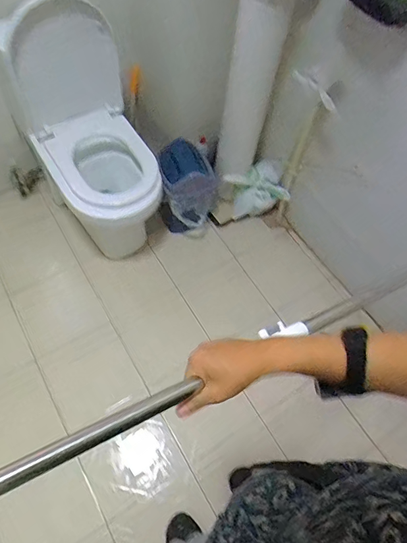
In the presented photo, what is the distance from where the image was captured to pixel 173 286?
4.872 feet

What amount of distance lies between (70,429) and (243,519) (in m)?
0.980

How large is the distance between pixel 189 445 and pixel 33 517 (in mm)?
500

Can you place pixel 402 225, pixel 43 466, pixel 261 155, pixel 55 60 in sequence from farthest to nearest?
pixel 261 155
pixel 402 225
pixel 55 60
pixel 43 466

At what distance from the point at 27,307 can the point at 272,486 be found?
1220 millimetres

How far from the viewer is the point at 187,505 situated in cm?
120.5

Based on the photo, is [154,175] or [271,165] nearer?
[154,175]

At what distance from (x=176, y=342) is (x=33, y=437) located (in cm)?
54.5

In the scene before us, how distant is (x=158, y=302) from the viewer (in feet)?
4.757

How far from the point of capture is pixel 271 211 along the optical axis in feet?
5.293

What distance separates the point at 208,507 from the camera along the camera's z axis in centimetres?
120.1

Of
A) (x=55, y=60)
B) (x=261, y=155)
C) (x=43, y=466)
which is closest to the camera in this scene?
(x=43, y=466)

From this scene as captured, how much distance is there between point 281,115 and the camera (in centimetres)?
133.2

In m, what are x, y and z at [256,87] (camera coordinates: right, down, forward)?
(0.171, -0.593, 1.245)

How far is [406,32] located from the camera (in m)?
0.907

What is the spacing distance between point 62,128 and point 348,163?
3.175ft

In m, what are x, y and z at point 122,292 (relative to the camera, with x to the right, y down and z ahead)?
(-0.309, 0.079, 1.463)

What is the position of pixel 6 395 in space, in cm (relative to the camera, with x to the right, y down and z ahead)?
(-66.2, 41.7, 129.3)

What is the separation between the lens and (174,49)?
135.3cm

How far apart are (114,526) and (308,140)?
54.27 inches

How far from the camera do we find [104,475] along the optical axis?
3.967ft

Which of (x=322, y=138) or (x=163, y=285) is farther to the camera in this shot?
(x=163, y=285)

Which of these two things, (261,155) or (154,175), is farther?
(261,155)
